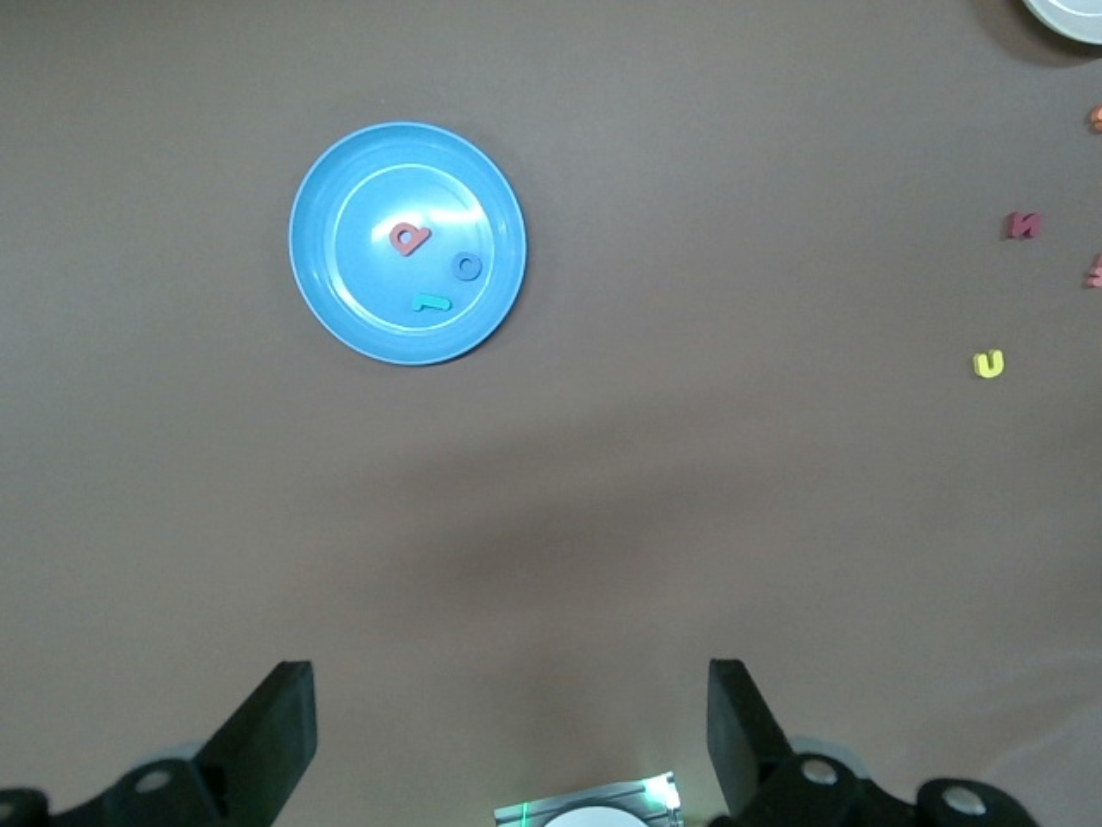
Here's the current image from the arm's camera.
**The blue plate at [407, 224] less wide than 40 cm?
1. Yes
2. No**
1

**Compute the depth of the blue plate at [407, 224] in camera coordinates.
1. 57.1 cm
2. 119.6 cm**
1

